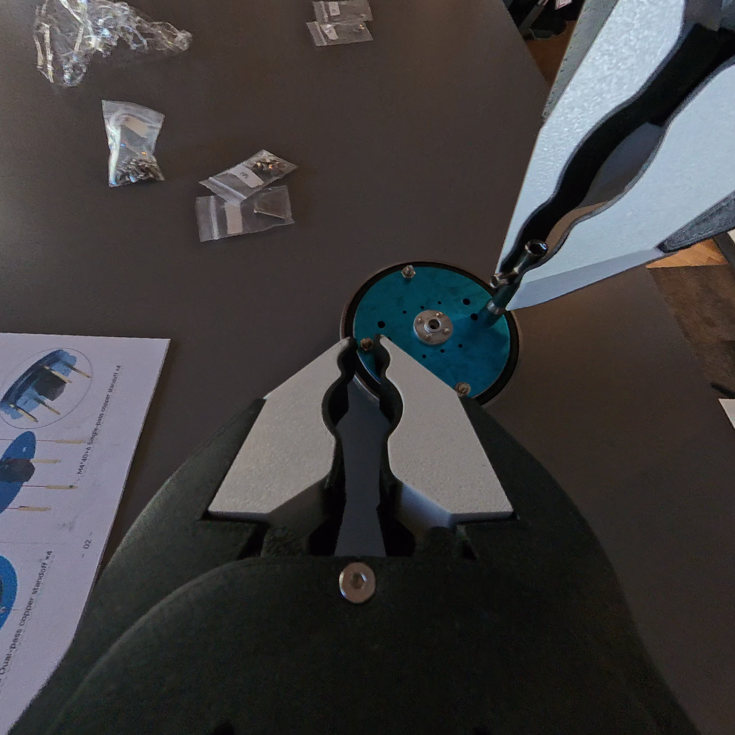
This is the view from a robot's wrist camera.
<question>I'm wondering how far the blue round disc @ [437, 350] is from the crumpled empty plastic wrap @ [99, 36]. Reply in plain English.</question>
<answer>The distance from the crumpled empty plastic wrap @ [99, 36] to the blue round disc @ [437, 350] is 37.4 centimeters.</answer>
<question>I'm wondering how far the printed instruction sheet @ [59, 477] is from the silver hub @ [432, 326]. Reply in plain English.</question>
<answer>The distance from the silver hub @ [432, 326] to the printed instruction sheet @ [59, 477] is 19.8 centimeters.</answer>
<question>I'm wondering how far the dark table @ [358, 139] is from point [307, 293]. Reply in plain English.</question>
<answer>The distance from point [307, 293] to the dark table @ [358, 139] is 16.0 centimeters.</answer>
